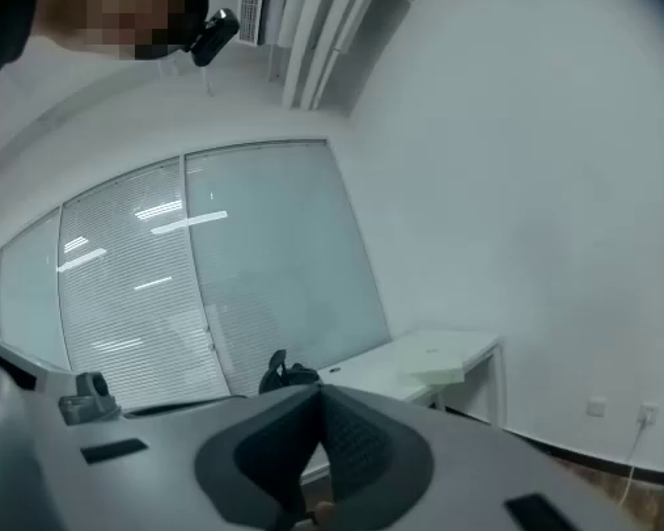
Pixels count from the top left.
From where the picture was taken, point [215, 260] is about 1.06 meters away.
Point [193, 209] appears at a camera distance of 1.08 meters.
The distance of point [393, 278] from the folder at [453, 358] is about 0.78 meters.
